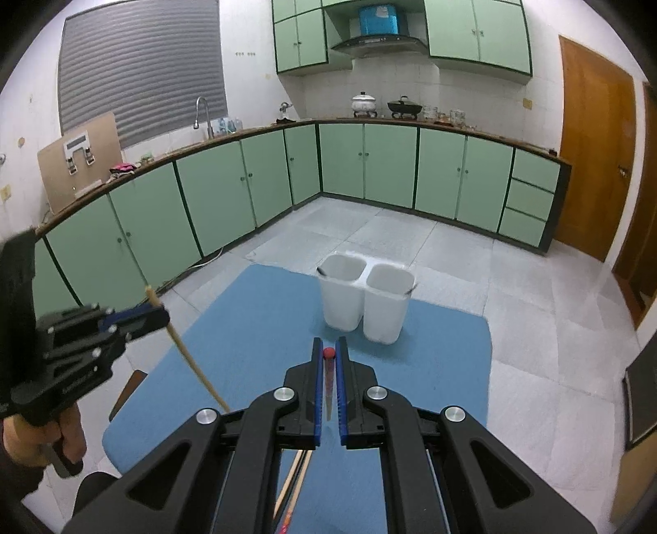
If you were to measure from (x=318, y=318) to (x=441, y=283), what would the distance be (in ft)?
3.44

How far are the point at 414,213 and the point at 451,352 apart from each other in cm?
181.5

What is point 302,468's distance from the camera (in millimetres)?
262

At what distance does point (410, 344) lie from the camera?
41.9cm

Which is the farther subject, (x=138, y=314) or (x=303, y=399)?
(x=138, y=314)

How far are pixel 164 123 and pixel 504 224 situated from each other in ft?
8.88

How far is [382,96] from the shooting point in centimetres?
195.8

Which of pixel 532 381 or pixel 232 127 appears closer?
pixel 532 381

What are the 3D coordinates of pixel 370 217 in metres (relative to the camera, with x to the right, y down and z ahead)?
(0.338, -0.506, 1.990)

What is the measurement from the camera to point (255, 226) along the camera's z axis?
6.061ft

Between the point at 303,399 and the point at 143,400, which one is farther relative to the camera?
the point at 143,400

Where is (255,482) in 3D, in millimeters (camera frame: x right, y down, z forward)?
(-15, 42, 38)

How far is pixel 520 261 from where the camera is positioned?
4.658 ft

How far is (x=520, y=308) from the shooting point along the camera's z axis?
108.8cm

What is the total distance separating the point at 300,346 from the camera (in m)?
0.43

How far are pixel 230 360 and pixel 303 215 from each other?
1823 millimetres

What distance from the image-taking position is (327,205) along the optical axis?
2.25 m

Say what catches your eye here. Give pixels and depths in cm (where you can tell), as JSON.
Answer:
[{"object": "holder", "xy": [361, 304], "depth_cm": 39.8}, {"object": "wooden chopstick", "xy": [184, 353]}]
